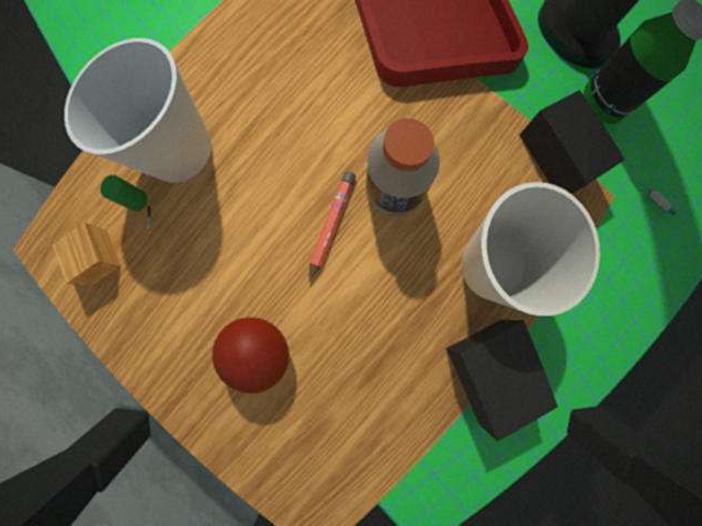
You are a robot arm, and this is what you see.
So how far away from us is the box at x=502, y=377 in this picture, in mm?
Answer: 279
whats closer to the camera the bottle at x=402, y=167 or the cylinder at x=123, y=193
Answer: bottle
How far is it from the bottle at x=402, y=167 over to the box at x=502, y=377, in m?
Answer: 0.156
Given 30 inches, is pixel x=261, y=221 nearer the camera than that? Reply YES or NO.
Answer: YES.
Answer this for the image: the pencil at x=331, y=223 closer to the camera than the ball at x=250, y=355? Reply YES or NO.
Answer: NO.
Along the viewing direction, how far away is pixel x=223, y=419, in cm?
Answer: 32.8
